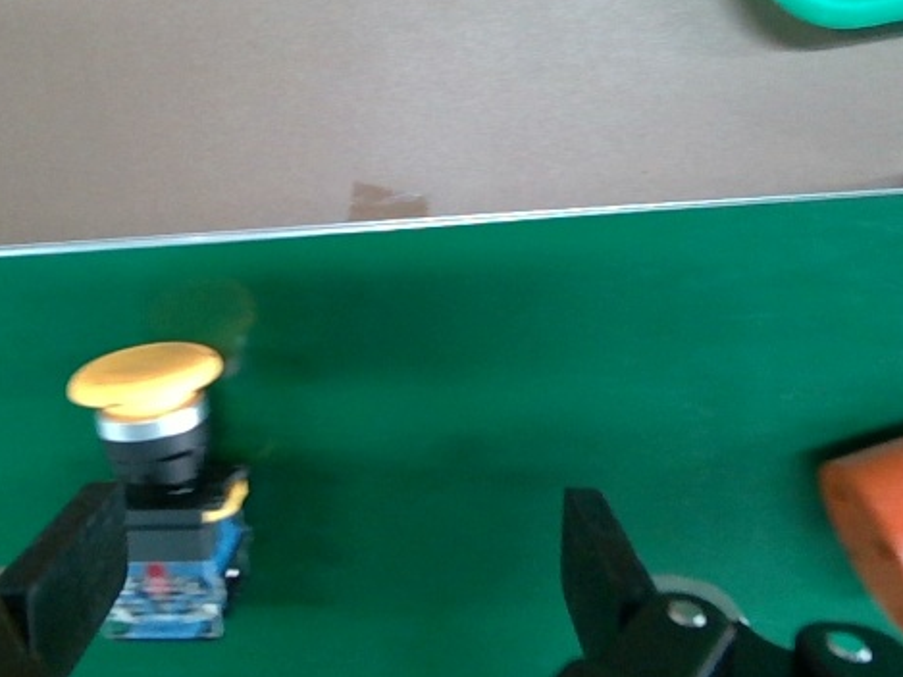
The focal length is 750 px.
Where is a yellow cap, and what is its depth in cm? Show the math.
Location: (145, 381)
Edges: (70, 398), (222, 365)
Span in the image = sqrt((222 - 70)^2 + (398 - 365)^2) = 156 px
Real span ≈ 4.1 cm
Depth = focal length * real span / span in the image = 750 * 4.1 / 156 = 19.7 cm
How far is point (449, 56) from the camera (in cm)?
27.5
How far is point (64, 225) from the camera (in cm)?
29.5
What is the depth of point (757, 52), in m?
0.265
